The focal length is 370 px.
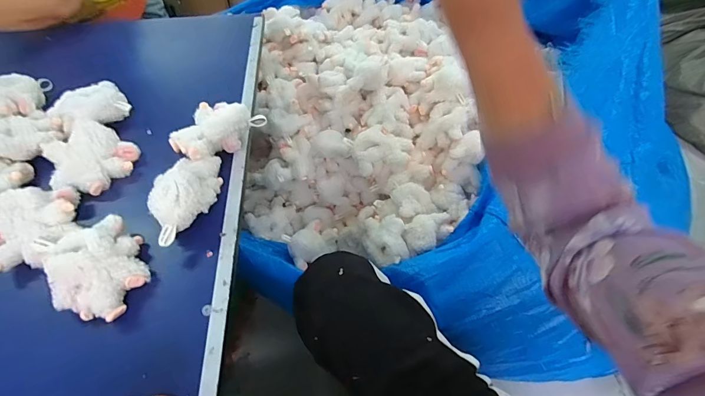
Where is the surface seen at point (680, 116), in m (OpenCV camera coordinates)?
(1.106, -0.275, 1.239)

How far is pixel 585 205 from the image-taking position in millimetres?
310

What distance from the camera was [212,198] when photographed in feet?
1.649

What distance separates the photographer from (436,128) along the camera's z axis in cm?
80.5

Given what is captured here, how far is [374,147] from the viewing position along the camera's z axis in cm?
77.5

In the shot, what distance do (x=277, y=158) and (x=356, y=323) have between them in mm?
482

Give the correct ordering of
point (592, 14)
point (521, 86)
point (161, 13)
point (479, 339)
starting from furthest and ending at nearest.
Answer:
1. point (161, 13)
2. point (592, 14)
3. point (479, 339)
4. point (521, 86)

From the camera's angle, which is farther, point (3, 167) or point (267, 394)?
point (267, 394)

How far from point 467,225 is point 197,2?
1.330m

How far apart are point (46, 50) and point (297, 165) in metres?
0.555

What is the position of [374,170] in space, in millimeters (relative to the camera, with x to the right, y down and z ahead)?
(47, -59, 785)

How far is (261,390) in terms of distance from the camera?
906 millimetres

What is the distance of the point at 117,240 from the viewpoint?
0.461 m

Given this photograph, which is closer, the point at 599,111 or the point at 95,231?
the point at 95,231

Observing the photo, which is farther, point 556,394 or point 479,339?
point 556,394

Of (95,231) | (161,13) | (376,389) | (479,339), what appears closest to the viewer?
(95,231)

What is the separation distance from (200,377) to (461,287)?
17.05 inches

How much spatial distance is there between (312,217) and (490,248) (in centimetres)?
40.4

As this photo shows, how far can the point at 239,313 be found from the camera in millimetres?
930

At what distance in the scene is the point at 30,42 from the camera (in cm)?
75.4

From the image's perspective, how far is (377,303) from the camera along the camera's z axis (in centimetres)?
51.2

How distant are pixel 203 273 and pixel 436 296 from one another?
15.35 inches

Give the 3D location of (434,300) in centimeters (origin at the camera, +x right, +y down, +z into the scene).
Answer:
(14.4, 18.1, 64.7)
